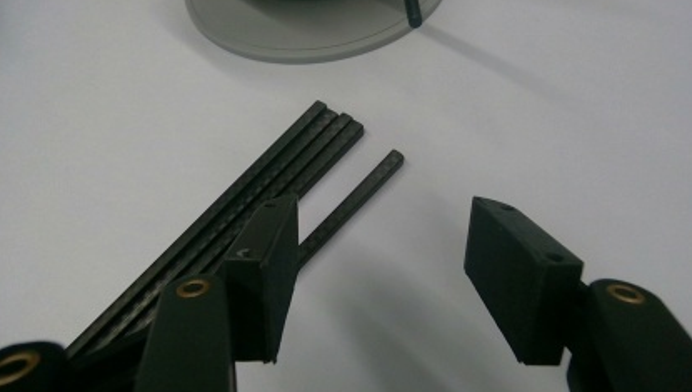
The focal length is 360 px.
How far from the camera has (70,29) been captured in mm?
214

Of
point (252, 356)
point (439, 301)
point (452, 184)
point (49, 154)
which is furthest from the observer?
point (49, 154)

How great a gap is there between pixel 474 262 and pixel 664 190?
0.104 meters

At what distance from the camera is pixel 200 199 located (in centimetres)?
15.3

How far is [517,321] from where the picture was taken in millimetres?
73

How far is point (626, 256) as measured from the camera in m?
0.128

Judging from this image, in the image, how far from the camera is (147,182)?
0.522ft

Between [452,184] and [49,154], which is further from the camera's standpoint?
[49,154]

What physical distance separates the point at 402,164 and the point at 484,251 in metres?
0.071

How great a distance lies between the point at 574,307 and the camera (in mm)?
66

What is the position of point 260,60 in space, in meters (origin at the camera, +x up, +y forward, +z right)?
(0.071, 0.189, -0.044)

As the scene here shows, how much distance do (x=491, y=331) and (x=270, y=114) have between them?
12.9cm

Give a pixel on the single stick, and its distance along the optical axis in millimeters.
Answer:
(354,199), 145 millimeters

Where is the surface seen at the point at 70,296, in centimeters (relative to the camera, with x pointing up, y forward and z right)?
(-3.8, 13.8, -10.5)

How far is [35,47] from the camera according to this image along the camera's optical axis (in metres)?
0.209

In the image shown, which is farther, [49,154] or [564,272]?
[49,154]

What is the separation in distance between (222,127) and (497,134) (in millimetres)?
125

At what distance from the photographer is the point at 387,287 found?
0.130m
